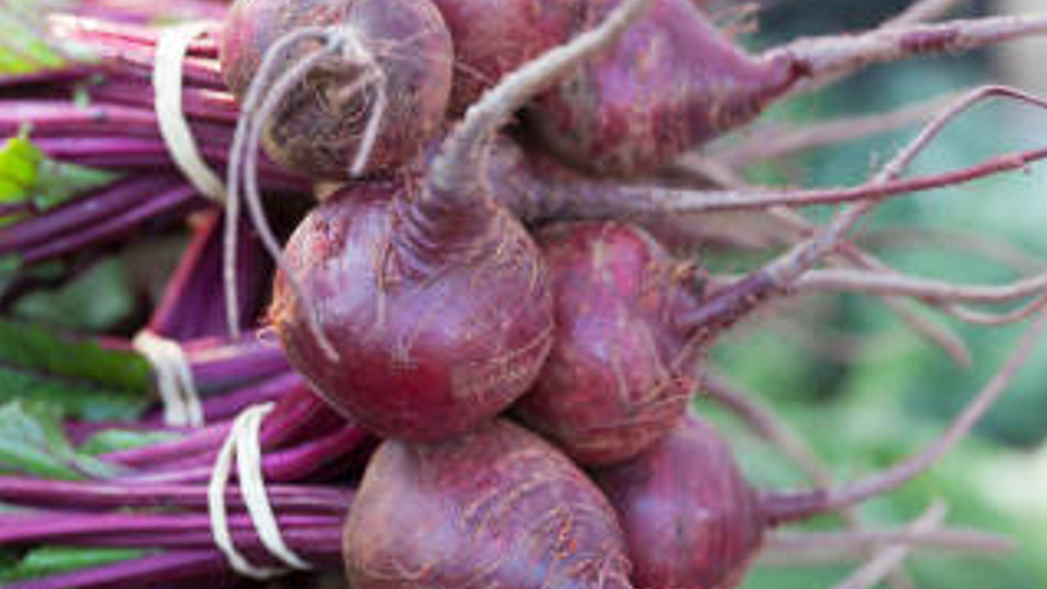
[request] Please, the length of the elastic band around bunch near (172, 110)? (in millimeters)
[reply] Roughly 43 millimeters.
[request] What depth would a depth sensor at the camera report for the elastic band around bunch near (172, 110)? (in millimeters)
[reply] It's roughly 598 millimeters from the lens.
